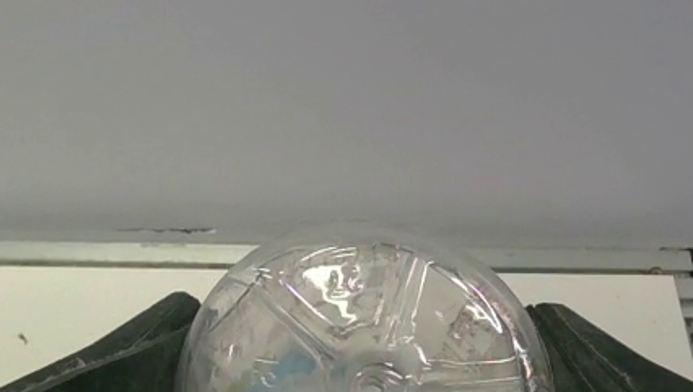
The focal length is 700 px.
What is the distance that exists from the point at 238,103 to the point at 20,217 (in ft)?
0.900

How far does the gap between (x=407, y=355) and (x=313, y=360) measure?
0.017m

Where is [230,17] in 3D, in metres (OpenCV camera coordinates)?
(-0.073, -0.113, 0.453)

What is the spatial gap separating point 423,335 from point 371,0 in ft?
1.109

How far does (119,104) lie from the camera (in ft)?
1.725

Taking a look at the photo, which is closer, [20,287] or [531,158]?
[531,158]

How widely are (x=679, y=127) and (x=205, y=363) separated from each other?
0.477 metres

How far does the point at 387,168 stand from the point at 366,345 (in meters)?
0.444

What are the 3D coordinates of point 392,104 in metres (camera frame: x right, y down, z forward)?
(0.034, -0.066, 0.511)

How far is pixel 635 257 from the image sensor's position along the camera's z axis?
63.7 cm

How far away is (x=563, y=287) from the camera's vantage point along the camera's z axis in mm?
618

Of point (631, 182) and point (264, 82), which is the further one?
point (631, 182)

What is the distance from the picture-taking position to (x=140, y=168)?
1.923 feet

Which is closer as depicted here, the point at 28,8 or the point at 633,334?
the point at 28,8

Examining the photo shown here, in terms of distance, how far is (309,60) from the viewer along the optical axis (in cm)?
47.9

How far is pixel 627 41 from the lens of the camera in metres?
0.450

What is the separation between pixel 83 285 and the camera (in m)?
0.641

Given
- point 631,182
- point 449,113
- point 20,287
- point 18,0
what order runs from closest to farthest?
point 18,0 → point 449,113 → point 631,182 → point 20,287

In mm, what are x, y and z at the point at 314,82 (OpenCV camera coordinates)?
(-21, -79, 496)

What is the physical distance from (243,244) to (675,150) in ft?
1.249

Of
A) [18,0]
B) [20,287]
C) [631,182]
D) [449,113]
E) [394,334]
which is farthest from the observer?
[20,287]

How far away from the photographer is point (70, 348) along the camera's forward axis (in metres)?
0.606

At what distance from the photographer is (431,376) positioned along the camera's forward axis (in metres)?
0.127
